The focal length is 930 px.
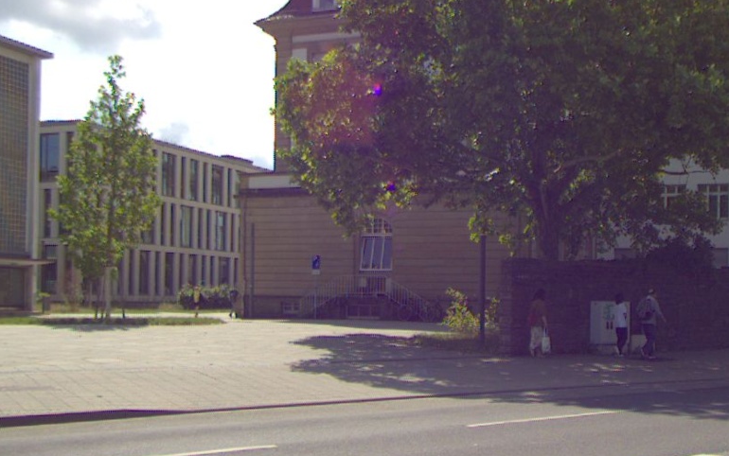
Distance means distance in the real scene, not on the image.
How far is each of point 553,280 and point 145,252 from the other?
55218 mm

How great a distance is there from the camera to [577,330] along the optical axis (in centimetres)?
2404

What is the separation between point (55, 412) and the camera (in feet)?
39.3

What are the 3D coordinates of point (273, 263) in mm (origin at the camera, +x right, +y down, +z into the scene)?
(-4395, 1709, 45678)

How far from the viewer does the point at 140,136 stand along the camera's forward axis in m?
35.2

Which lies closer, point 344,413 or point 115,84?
point 344,413

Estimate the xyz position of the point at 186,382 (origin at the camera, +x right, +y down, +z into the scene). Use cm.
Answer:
(-283, 239, 1493)

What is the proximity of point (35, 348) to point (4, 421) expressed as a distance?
8.71 meters

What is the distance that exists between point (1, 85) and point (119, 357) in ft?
108

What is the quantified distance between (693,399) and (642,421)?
9.59 feet

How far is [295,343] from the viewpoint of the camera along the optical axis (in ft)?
73.9

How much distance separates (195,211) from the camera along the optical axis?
3176 inches

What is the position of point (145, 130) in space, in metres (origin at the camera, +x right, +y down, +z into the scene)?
(-8.04, -3.43, 35.11)

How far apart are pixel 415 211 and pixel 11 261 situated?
20.6 meters

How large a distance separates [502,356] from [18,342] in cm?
1072

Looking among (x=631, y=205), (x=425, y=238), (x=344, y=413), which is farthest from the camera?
(x=425, y=238)

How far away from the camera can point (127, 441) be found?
31.2ft

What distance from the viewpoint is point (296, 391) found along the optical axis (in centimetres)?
1470

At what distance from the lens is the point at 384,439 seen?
9.90 m

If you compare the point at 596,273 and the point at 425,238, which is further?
the point at 425,238

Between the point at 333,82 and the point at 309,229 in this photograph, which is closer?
the point at 333,82

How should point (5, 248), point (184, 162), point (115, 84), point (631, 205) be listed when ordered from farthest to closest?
point (184, 162) → point (5, 248) → point (115, 84) → point (631, 205)

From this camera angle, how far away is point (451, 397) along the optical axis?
13.7 metres
